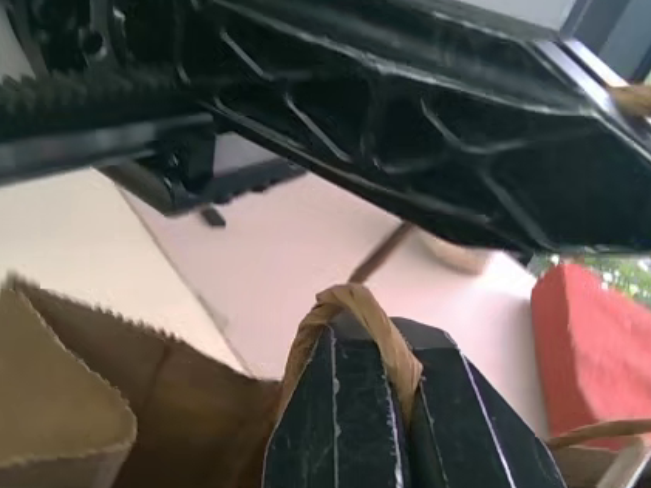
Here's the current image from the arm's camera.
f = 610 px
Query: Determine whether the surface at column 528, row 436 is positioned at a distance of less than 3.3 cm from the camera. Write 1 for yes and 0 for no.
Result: 0
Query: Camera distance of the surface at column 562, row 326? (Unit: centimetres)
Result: 50.4 cm
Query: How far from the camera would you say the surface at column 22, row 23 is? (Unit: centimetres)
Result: 11.2 cm
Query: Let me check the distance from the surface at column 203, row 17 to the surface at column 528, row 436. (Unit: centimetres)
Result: 7.8 cm
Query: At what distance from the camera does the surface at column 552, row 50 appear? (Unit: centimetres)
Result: 7.6 cm
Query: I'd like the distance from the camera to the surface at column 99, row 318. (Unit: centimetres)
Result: 13.9 cm
